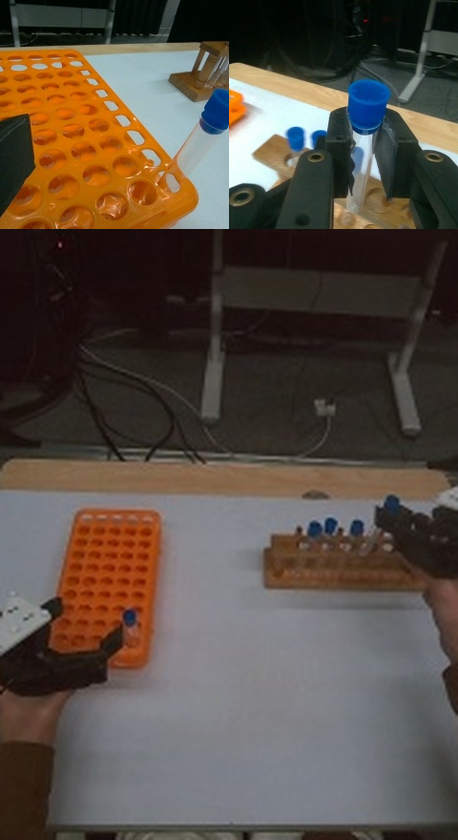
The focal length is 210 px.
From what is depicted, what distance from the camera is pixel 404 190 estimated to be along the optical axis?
0.262 feet

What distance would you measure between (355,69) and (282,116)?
1.563 meters

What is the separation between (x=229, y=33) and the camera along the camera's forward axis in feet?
4.319

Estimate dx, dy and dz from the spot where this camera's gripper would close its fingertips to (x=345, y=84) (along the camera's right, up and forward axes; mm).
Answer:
(4, 252, 1581)

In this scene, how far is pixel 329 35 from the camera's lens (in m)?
1.511

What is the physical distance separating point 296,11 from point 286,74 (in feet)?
1.567

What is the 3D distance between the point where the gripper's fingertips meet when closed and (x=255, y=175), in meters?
0.242

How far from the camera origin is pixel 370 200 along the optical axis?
0.173m

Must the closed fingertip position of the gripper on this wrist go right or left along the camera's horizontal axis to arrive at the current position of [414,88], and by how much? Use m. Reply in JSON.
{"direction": "right", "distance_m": 0.519}

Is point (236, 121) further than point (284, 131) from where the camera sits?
Yes

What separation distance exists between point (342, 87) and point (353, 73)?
241 mm

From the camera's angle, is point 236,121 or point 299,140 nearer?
point 299,140

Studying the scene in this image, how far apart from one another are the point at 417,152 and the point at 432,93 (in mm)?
1613

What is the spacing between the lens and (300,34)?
1.532 meters

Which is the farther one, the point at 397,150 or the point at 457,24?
the point at 457,24

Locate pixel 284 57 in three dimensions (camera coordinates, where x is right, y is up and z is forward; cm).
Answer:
(-45.4, 43.3, 157.2)

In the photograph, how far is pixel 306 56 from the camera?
1.630 m

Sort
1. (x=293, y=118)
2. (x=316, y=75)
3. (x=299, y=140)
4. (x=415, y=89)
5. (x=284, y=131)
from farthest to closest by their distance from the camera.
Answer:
(x=316, y=75), (x=415, y=89), (x=293, y=118), (x=284, y=131), (x=299, y=140)

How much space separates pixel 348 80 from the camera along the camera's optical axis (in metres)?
1.746

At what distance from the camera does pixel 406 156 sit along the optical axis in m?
0.073

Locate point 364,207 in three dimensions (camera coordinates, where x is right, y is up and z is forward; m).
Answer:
(0.017, -0.075, 0.167)

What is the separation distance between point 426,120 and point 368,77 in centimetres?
140.9

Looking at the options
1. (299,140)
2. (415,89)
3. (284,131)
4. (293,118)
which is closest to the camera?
(299,140)

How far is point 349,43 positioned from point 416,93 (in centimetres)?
68.7

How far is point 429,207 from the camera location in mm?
68

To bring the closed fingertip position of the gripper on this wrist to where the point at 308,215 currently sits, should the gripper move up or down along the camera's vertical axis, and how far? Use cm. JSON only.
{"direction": "down", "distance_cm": 1.6}

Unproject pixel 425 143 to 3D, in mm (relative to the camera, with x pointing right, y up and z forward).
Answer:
(133, -47, 333)
